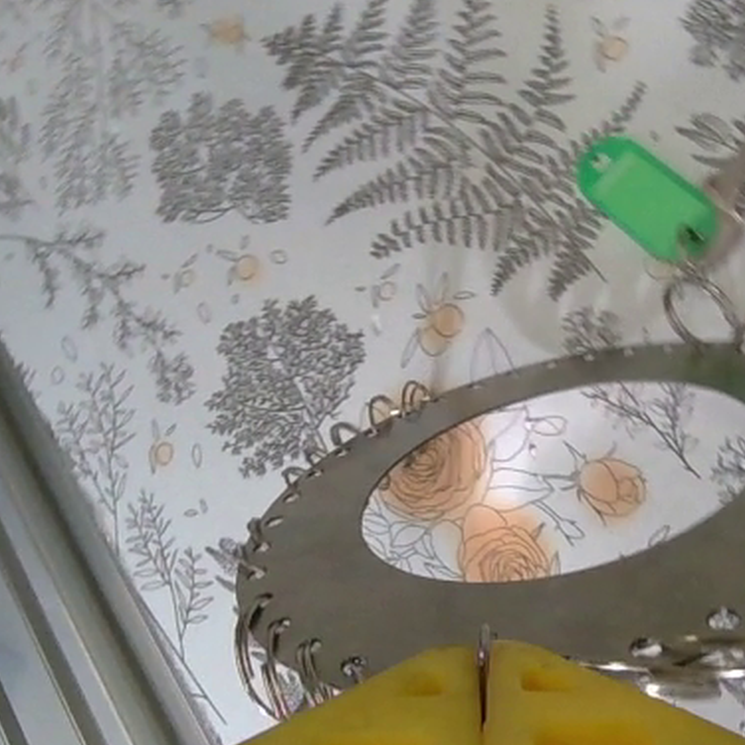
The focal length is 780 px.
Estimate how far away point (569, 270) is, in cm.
23.4
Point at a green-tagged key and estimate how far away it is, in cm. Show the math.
Pixel: (650, 199)
Opposite edges: (588, 151), (708, 248)
Span in the image = √((708 − 588)² + (248 − 151)²) = 154 px
Real span ≈ 4.5 cm
Depth = focal length × real span ÷ span in the image = 780 × 4.5 ÷ 154 = 22.8 cm
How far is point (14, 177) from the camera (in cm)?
32.3
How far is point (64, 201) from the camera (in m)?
0.311
